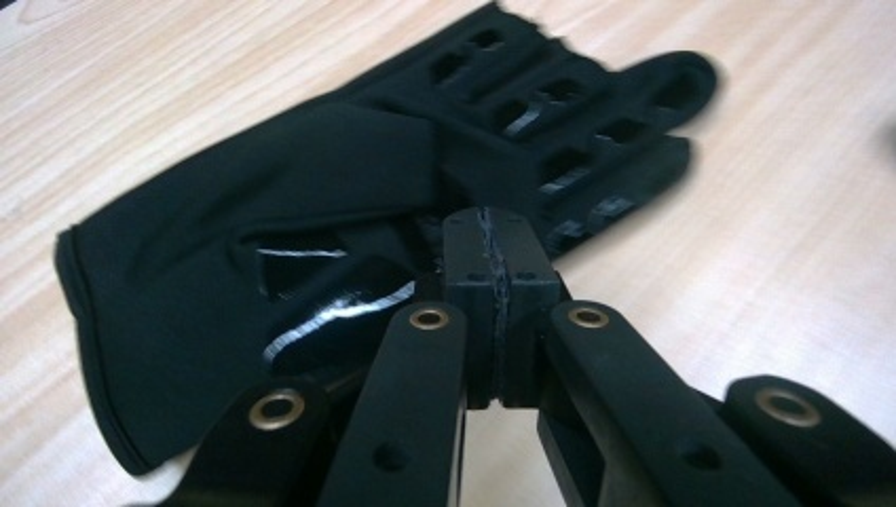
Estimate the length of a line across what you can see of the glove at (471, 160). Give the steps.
Actual span ≈ 24.2 cm
Edges: (82, 359), (682, 53)
Span in pixels = sqrt((682 - 82)^2 + (359 - 53)^2) = 674 px
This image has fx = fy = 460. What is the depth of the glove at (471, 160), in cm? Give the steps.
Distance from the camera = focal length * actual span / span in pixels = 460 * 24.2 / 674 = 16.5 cm
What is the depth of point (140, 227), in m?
0.165
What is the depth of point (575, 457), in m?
0.070
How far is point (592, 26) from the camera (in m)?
0.185
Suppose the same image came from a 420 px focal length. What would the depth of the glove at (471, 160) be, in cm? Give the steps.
Distance from the camera = focal length * actual span / span in pixels = 420 * 24.2 / 674 = 15.1 cm
